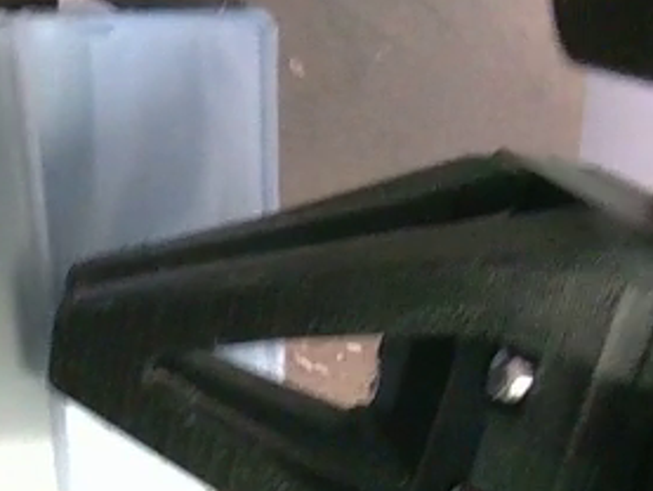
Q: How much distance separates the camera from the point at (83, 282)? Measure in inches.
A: 5.5 in
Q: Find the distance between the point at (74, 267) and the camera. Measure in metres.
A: 0.144 m
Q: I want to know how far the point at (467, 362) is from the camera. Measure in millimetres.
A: 126 mm
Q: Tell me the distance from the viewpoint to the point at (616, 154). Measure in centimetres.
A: 71.5 cm
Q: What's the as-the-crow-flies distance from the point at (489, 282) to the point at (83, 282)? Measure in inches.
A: 2.4 in
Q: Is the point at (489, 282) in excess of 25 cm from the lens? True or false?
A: false
